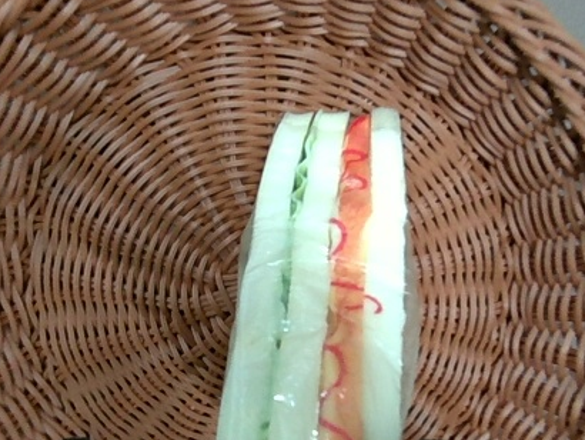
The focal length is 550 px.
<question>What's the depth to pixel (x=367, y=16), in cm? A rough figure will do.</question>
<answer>I'd say 22 centimeters.</answer>
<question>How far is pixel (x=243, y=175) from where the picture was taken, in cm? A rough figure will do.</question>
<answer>The camera is 24 centimeters from pixel (x=243, y=175).</answer>
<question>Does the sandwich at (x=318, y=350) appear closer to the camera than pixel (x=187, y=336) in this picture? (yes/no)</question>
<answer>yes</answer>
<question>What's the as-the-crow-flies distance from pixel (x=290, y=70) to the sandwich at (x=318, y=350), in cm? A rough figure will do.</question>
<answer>Roughly 13 centimeters in a straight line.</answer>
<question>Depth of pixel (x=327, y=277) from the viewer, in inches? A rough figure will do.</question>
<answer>I'd say 7 inches.</answer>
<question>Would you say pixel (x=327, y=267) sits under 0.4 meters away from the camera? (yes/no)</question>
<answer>yes</answer>
